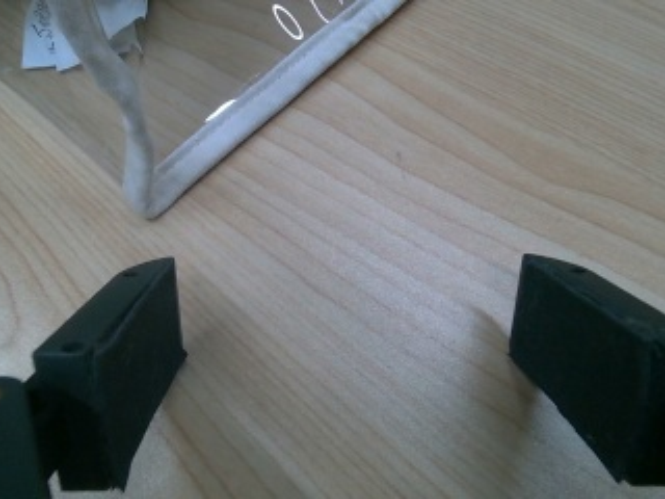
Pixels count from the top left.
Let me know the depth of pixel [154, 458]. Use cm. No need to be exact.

Close to 9 centimetres.

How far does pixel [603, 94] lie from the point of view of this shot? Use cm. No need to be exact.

The depth is 15 centimetres.

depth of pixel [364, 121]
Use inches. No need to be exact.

The depth is 6 inches.

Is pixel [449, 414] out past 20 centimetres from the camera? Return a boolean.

false

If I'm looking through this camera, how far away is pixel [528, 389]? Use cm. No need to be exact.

Pixel [528, 389] sits about 10 centimetres away.

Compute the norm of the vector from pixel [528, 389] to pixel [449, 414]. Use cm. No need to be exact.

Close to 2 centimetres.

